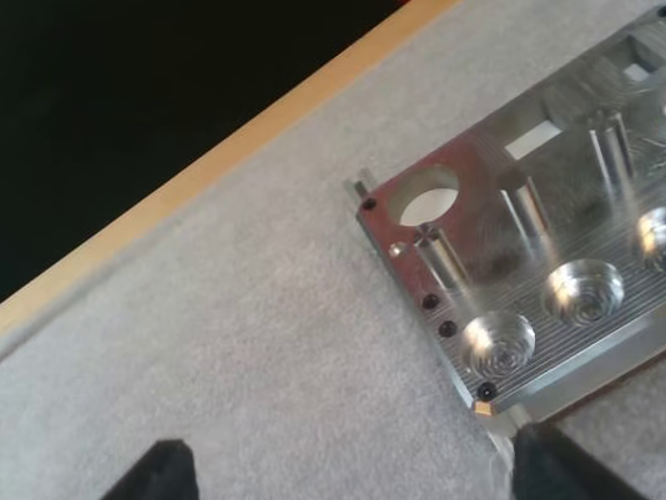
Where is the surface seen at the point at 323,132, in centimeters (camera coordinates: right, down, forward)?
(-0.8, -10.3, 66.6)

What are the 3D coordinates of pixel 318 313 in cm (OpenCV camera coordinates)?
(-1.0, 4.6, 55.1)

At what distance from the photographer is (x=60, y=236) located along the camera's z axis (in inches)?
42.32

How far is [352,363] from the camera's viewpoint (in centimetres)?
51.2

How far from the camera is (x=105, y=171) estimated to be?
1.039 metres

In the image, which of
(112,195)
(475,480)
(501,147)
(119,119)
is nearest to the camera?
(475,480)

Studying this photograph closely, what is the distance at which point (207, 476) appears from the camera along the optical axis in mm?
514

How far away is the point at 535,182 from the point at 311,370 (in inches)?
7.74

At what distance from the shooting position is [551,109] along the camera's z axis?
0.494 meters

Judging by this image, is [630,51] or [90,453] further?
[90,453]

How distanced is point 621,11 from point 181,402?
0.445 meters

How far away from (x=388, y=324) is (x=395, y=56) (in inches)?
10.96

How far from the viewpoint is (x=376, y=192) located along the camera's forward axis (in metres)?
0.510

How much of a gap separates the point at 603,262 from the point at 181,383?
321 mm

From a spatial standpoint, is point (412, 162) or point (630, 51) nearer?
point (630, 51)

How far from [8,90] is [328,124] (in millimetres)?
472

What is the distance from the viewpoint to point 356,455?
0.472 metres

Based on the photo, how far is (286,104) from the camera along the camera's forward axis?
2.356 feet

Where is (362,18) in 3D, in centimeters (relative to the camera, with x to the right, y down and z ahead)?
(4.0, -32.1, 105.5)

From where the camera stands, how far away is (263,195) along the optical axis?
656 millimetres

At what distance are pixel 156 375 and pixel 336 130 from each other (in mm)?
256

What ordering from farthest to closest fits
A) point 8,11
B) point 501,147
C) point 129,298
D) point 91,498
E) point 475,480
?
1. point 8,11
2. point 129,298
3. point 91,498
4. point 501,147
5. point 475,480

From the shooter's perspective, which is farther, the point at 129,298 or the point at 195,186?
the point at 195,186
